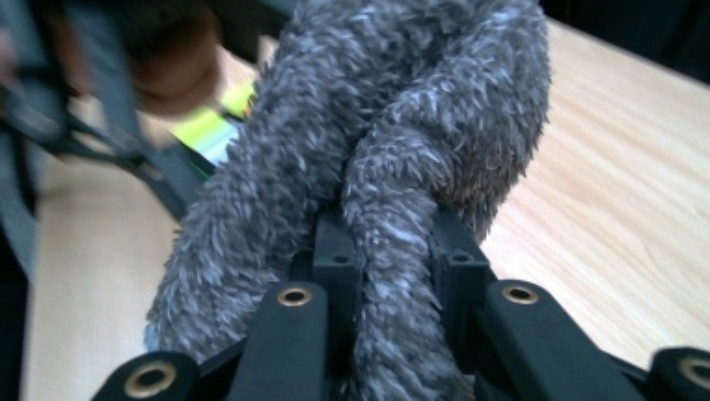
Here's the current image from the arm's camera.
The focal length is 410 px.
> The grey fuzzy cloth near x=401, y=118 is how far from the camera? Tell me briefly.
Somewhere near 3.5 inches.
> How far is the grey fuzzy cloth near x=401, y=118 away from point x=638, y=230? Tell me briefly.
Looks like 10.3 inches.
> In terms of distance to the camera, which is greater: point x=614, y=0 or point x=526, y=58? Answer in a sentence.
Point x=614, y=0 sits farther back.
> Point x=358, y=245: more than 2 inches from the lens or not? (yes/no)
yes
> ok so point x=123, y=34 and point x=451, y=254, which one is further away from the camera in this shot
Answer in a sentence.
Point x=123, y=34 lies farther out.
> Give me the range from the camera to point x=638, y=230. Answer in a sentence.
It's roughly 10.8 inches from the lens.
